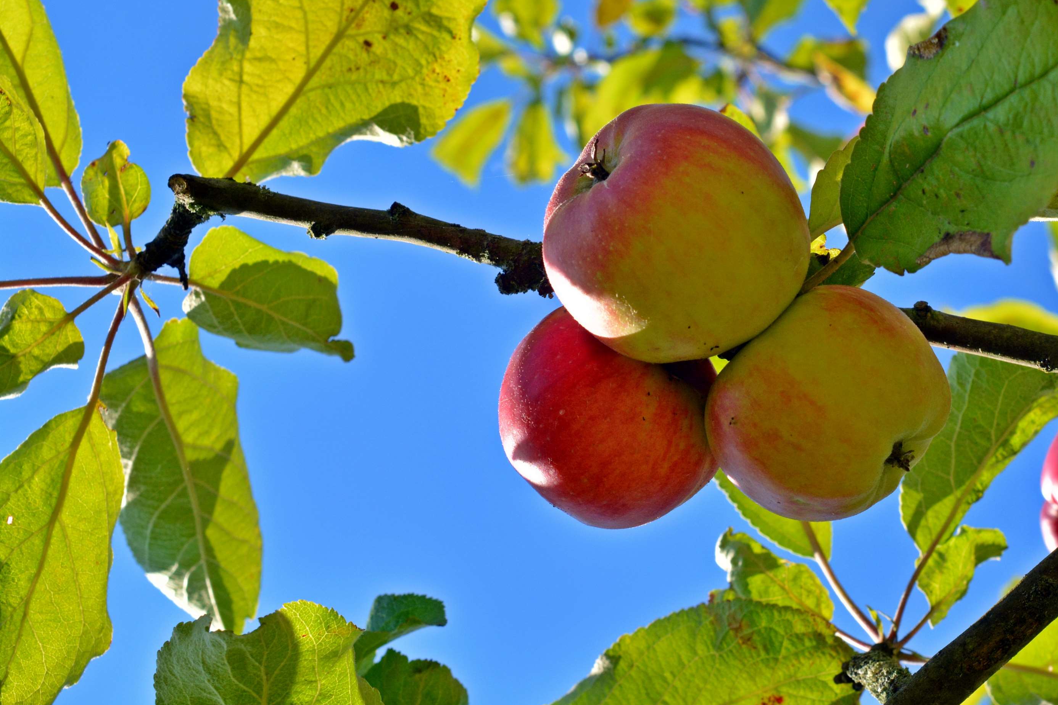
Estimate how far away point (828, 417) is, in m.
0.39
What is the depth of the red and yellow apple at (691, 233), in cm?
38.3
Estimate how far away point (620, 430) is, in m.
0.41
